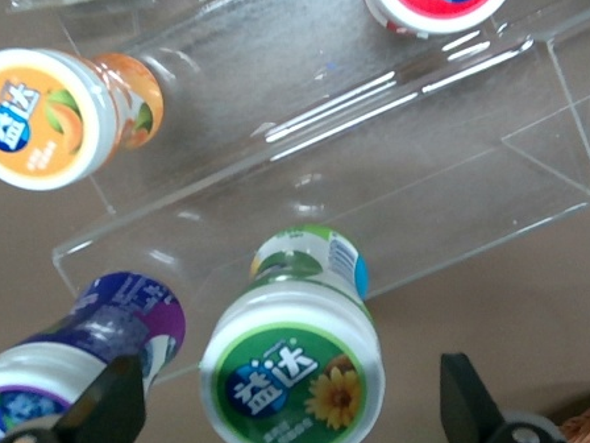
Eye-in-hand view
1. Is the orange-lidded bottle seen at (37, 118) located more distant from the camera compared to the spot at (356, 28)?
no
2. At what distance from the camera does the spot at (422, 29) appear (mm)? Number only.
178
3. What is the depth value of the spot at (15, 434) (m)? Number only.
0.10
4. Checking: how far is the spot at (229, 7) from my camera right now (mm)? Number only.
331
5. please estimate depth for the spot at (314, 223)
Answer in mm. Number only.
242
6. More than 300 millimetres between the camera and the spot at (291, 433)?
no
